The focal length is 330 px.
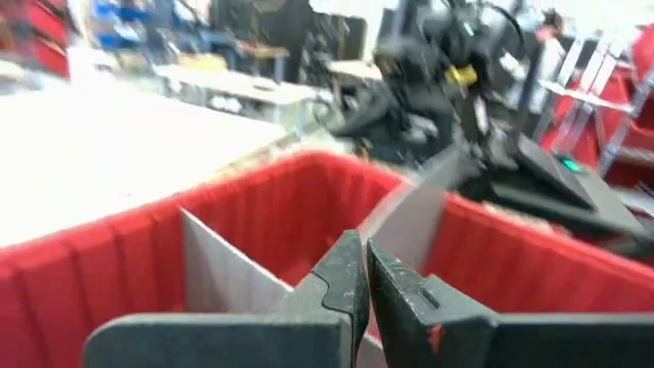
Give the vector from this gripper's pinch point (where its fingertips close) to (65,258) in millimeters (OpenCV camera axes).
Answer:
(-210, 35, 138)

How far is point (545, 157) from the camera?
3.220 ft

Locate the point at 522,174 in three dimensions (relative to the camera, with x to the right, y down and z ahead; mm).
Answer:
(523, -34, 891)

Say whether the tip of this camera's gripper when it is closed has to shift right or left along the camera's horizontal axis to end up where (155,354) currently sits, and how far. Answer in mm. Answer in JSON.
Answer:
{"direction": "left", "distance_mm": 30}

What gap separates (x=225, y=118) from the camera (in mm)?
1142

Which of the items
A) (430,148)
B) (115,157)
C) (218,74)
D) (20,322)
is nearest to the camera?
(20,322)

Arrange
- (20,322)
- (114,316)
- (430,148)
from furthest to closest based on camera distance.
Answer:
(430,148) > (114,316) > (20,322)

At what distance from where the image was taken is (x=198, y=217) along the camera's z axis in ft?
1.138

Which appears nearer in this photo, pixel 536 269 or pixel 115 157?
pixel 536 269

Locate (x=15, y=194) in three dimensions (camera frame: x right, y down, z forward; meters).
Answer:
(-0.528, 0.013, 0.551)

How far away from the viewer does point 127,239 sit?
11.22 inches

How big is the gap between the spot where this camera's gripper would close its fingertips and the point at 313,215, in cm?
38.9

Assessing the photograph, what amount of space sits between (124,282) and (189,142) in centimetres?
66.1

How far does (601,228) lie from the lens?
78.1 cm

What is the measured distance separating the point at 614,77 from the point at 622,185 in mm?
578

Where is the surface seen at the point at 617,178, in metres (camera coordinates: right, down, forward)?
(1.485, -0.043, 1.687)

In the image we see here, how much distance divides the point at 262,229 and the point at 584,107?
2316 mm

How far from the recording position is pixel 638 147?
5.071 ft

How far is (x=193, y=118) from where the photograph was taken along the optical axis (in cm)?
109.6

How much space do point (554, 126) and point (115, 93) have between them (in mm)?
2627

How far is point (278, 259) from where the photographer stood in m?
0.475

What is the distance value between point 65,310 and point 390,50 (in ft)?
1.322

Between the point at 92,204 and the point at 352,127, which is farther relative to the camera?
the point at 92,204

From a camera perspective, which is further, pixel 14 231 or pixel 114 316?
pixel 14 231

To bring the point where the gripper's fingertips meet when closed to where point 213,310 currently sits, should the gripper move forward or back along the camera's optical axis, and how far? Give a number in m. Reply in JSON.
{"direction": "forward", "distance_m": 0.225}

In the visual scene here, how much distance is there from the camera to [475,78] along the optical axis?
44.1cm

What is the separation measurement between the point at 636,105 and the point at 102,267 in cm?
205.9
